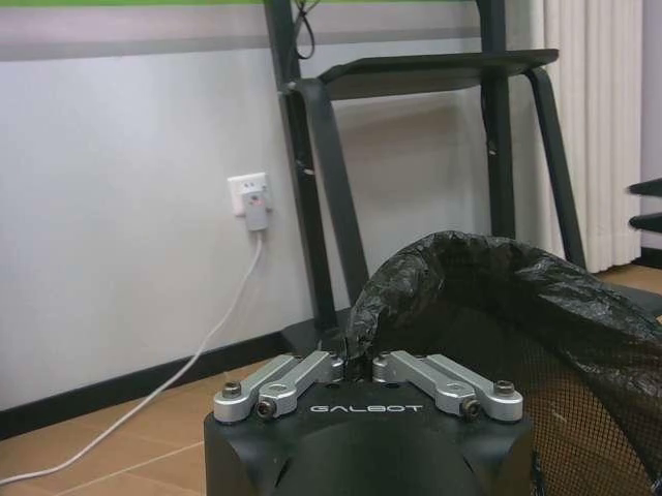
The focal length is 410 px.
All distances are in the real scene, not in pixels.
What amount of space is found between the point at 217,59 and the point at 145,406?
0.732 meters

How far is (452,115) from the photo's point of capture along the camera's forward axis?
1.053 metres

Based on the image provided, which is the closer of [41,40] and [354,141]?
[41,40]

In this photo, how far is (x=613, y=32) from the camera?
1.018m

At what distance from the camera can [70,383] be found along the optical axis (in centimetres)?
82.9

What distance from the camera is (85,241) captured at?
79.4 cm

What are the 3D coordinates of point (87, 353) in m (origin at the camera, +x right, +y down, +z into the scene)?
(-0.503, 0.203, 0.832)

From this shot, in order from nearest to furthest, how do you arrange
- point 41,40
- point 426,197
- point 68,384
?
point 41,40 < point 68,384 < point 426,197

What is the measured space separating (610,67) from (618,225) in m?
0.421

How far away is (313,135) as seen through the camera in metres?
0.666

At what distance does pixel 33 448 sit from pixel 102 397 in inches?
5.35

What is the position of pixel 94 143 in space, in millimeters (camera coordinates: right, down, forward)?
(-453, -214, 770)

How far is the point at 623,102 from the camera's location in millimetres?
1067

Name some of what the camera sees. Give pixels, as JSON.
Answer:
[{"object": "bin", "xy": [497, 299]}]

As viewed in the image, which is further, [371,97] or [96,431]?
[371,97]

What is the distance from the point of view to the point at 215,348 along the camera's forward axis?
0.925 m

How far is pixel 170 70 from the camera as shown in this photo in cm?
79.6

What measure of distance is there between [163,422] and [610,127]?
50.42 inches
